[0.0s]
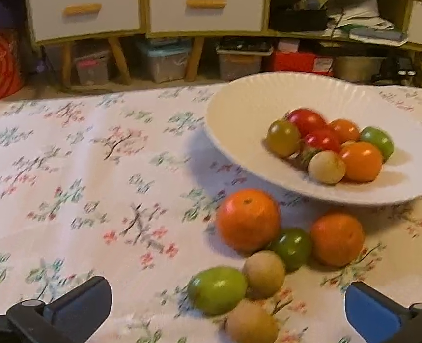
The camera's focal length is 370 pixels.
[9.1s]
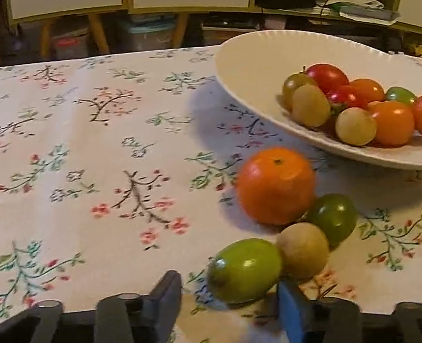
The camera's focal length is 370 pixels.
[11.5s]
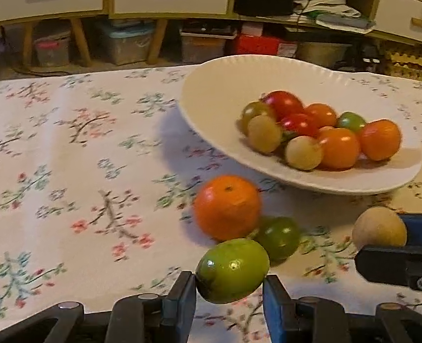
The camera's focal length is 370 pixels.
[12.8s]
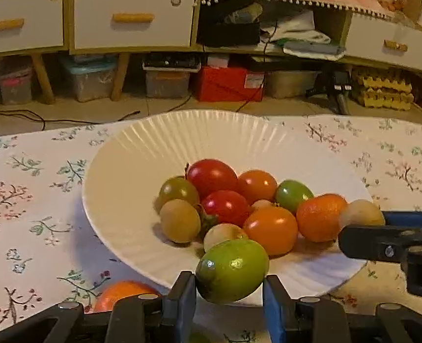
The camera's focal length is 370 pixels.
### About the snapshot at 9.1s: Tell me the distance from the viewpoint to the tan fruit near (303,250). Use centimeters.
Close to 16.3 cm.

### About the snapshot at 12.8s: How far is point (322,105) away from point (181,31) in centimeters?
My estimate is 60.3 cm.

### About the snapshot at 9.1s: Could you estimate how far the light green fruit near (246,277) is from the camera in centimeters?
I'd say 14.8 cm.

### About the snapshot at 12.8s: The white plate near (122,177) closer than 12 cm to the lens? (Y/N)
N

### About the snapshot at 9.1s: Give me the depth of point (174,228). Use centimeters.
Around 19.3 cm.

